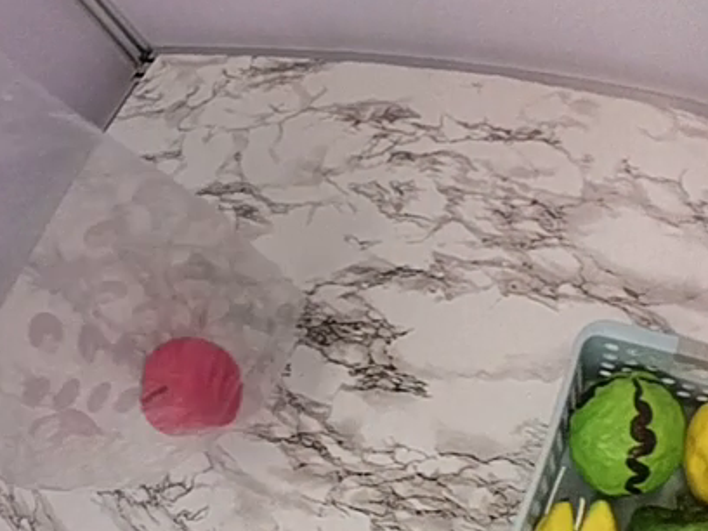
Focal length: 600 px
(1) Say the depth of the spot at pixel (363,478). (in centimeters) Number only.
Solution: 44
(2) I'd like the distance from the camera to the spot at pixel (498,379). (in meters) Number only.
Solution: 0.44
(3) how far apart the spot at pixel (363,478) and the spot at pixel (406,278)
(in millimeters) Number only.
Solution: 169
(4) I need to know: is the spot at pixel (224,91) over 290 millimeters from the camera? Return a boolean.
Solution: true
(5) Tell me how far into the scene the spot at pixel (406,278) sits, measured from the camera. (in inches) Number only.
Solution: 20
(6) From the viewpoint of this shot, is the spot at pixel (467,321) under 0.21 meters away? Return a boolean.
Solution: false
